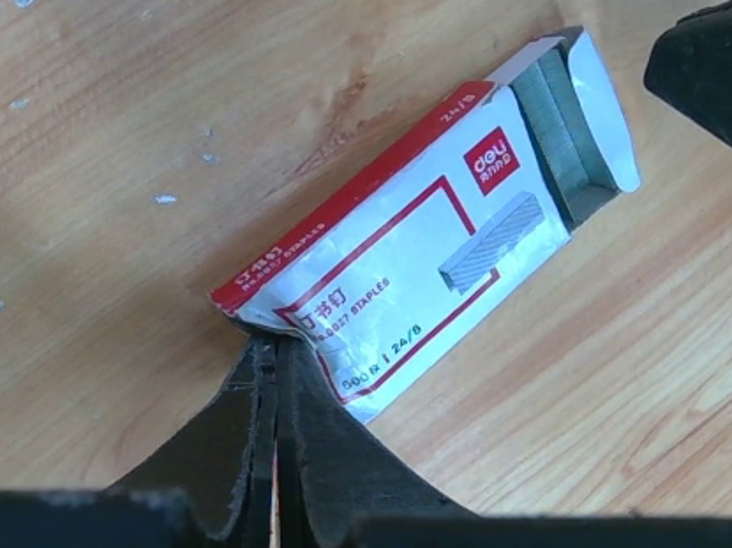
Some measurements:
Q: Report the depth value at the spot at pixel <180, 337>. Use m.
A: 0.143 metres
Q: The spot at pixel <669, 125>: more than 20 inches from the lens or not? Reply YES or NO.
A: NO
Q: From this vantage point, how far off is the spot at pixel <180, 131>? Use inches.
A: 5.2 inches
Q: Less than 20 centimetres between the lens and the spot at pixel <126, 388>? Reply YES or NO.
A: YES
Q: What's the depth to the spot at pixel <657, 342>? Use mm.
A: 206 millimetres
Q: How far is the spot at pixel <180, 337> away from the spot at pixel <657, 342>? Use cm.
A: 12.7 centimetres
